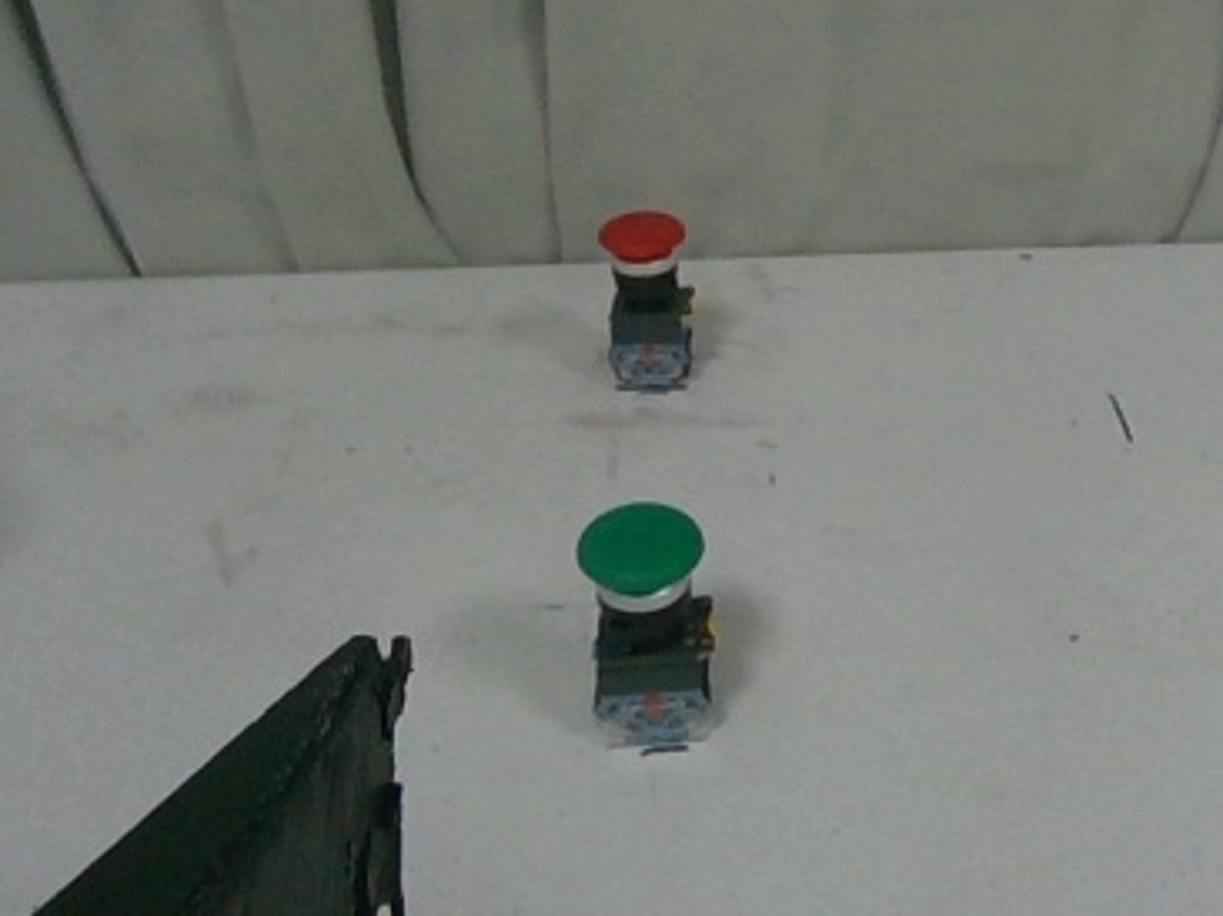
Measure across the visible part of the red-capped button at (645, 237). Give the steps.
True size ~ 3.7 cm
Endpoints: (599, 237), (683, 237)
Apparent size = 683 - 599 = 84 px
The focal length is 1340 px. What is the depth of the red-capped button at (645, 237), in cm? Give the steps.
Depth = focal length * true size / apparent size = 1340 * 3.7 / 84 = 59.0 cm
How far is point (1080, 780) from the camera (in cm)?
41.7
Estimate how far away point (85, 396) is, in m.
0.614
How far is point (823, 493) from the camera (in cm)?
54.4
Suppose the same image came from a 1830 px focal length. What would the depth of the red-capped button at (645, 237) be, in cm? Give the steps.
Depth = focal length * true size / apparent size = 1830 * 3.7 / 84 = 80.6 cm
